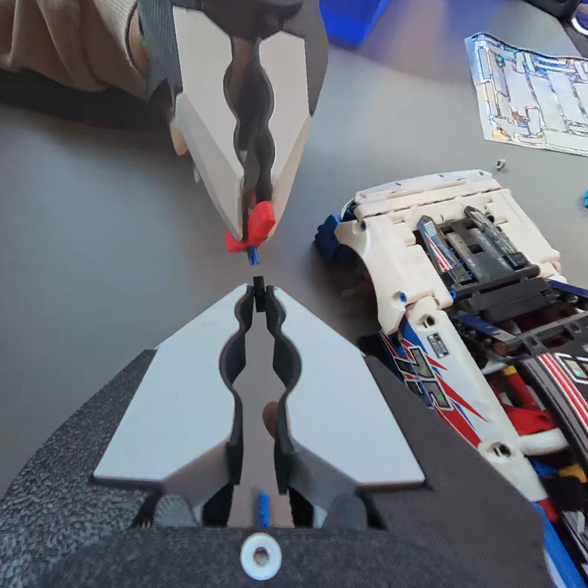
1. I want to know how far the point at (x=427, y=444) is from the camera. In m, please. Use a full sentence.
In camera coordinates, the point at (x=427, y=444) has a depth of 0.071 m.
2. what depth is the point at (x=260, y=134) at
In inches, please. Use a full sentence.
In camera coordinates, the point at (x=260, y=134) has a depth of 6.5 in.
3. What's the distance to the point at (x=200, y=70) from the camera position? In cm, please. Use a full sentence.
The z-distance from the camera to the point at (x=200, y=70) is 15.2 cm.
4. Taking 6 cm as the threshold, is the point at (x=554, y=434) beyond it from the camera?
yes
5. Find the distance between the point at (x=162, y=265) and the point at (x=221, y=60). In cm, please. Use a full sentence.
Between the point at (x=162, y=265) and the point at (x=221, y=60), the distance is 11.6 cm.
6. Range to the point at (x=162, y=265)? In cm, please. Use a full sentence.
The point at (x=162, y=265) has a depth from the camera of 21.5 cm.
